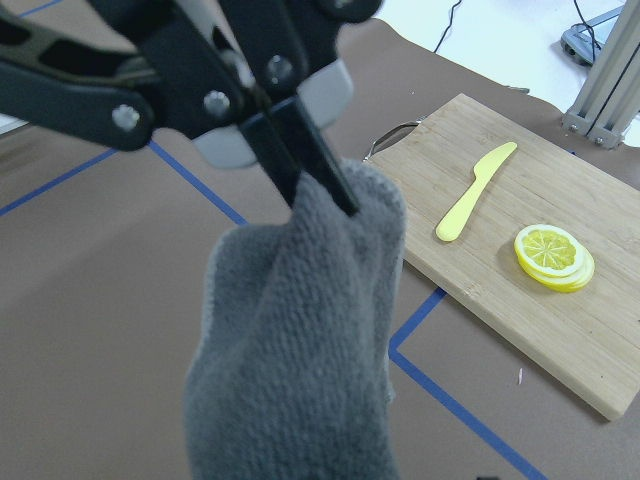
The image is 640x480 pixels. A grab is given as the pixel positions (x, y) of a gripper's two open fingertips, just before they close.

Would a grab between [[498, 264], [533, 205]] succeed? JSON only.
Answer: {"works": false, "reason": "slips"}

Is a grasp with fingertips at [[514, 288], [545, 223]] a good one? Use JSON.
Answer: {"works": true}

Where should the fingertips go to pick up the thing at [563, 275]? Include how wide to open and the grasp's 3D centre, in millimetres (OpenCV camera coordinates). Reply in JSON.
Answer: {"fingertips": [[504, 237], [596, 291]], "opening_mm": 90, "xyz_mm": [211, 23, 430]}

